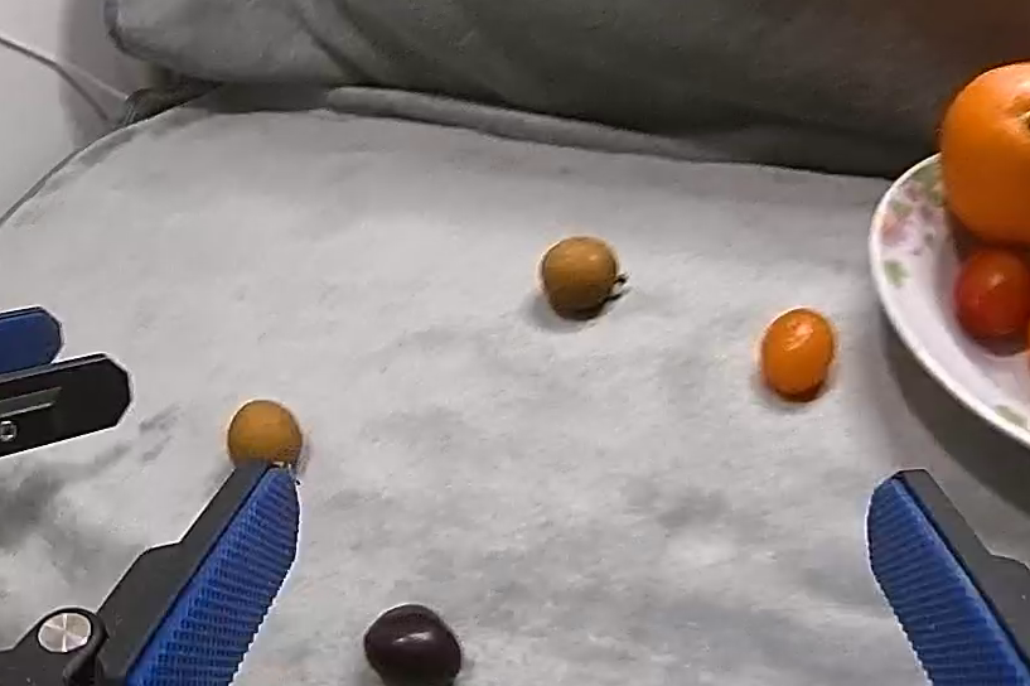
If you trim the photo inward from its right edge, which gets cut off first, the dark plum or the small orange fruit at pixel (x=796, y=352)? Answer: the small orange fruit
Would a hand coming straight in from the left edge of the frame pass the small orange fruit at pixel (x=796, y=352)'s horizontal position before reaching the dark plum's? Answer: no
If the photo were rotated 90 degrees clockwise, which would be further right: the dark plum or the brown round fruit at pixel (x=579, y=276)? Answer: the brown round fruit
